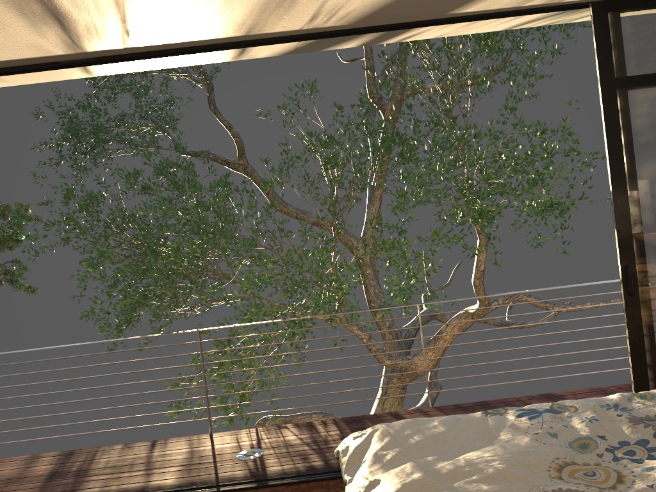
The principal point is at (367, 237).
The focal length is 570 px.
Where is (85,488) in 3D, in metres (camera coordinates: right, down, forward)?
(-1.71, 1.52, 3.43)

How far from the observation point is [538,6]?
3.12 metres

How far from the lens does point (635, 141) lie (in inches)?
125

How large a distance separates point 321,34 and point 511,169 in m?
3.74

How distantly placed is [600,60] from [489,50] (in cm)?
439

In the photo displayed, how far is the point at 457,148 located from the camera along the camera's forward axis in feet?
25.1

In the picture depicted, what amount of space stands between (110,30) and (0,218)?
858 inches

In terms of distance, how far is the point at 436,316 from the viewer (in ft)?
43.9

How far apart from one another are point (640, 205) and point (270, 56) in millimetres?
2541

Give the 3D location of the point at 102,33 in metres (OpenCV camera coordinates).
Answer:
(-1.22, -0.93, 2.59)

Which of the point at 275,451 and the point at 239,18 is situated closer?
the point at 239,18

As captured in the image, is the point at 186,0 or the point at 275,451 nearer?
the point at 186,0

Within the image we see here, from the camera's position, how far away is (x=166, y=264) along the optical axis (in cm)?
896

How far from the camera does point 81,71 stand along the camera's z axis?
358 cm

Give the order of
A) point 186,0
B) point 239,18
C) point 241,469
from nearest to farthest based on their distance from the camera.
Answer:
point 186,0 < point 239,18 < point 241,469

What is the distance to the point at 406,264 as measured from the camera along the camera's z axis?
7.20 metres

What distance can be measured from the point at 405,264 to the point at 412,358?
4.36 meters

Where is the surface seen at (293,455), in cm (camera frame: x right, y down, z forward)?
(-47, 137, 356)

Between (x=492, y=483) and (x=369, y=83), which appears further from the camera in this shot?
(x=369, y=83)

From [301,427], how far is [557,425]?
245 cm

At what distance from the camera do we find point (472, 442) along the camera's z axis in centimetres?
202

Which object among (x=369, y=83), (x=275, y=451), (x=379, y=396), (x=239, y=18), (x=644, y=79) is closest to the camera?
(x=239, y=18)

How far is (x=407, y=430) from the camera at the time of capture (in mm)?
2145
